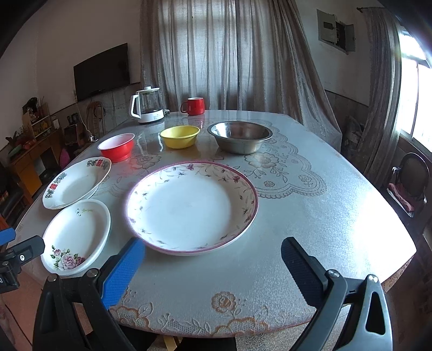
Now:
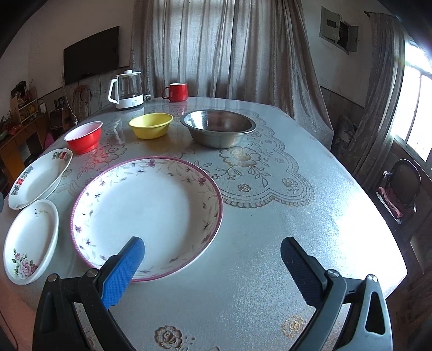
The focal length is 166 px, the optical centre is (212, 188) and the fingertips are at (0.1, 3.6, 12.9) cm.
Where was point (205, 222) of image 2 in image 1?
[244, 208]
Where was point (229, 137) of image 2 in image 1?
[251, 144]
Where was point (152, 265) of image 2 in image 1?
[206, 242]
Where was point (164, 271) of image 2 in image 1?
[215, 245]
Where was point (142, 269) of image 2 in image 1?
[199, 246]
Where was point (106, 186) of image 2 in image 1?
[152, 187]
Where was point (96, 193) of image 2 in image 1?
[143, 193]
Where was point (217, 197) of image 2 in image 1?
[252, 189]
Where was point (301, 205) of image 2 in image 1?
[316, 195]
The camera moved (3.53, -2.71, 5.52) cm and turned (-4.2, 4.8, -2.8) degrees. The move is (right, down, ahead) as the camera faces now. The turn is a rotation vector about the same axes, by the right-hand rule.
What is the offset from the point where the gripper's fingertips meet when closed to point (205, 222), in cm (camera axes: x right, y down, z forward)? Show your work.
In image 1: (244, 208)
Lens distortion: small
Without the rotation = (244, 208) rotated by (4.2, -4.8, 2.8) degrees = (229, 197)
Disparity in y = 197 − 222 = -25 px
Pixels from centre = 197 − 188 = 9 px
Depth = (focal length × move down − pixels from centre × move ahead) / disparity = (166 × (-2.71) − 9 × 5.52) / (-25) = (-449.86 − 49.68) / (-25) = -499.54 / (-25) = 20.0 cm
Right of the camera = (x − centre x) × depth / focal length = (205 − 212) × 20.0 / 166 = -0.8 cm
Down from the camera = (y − centre y) × depth / focal length = (222 − 188) × 20.0 / 166 = 4.1 cm
From the fingertips = (right, down, depth) − fingertips = (-0.8, 4.1, 20.0) − (0.1, 3.6, 12.9) = (-0.9, 0.5, 7.1) cm
Between the fingers? no
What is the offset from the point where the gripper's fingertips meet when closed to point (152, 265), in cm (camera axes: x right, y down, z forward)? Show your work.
In image 1: (206, 242)
Lens distortion: too large to triangulate
Depth ≈ 15.6 cm
Right of the camera ≈ -6.4 cm
Down from the camera ≈ 8.2 cm
From the fingertips = (right, down, depth) − fingertips = (-6.4, 8.2, 15.6) − (0.1, 3.6, 12.9) = (-6.5, 4.6, 2.7) cm
Between the fingers? no
